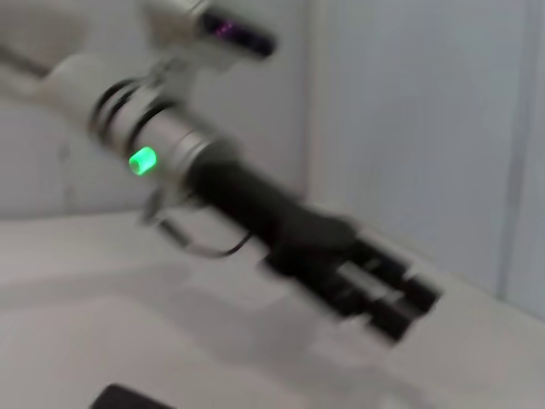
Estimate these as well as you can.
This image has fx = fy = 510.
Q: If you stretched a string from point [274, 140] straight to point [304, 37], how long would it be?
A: About 7.2 inches
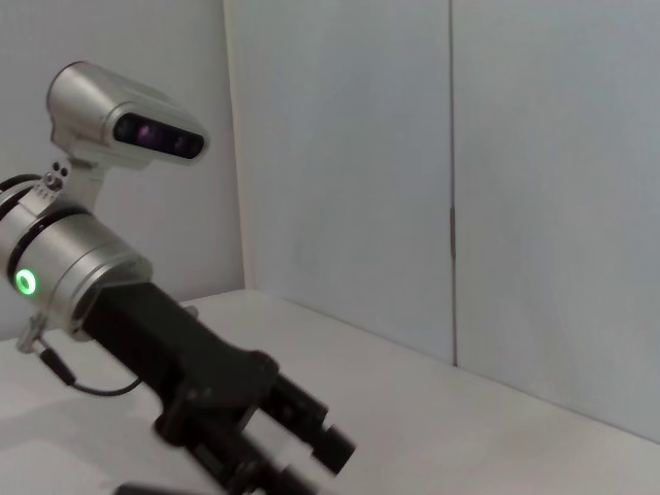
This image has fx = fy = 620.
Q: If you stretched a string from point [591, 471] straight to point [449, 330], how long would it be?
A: About 7.9 inches
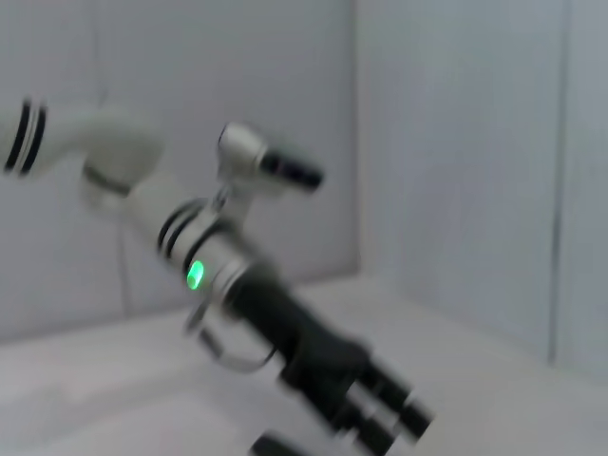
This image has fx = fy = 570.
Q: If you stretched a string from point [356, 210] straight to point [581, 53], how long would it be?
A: About 16.6 inches
